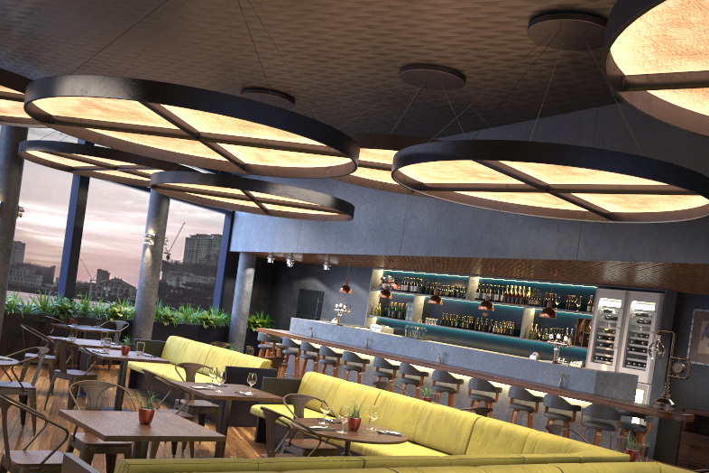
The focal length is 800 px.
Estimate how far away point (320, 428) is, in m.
6.657
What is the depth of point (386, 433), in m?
6.904
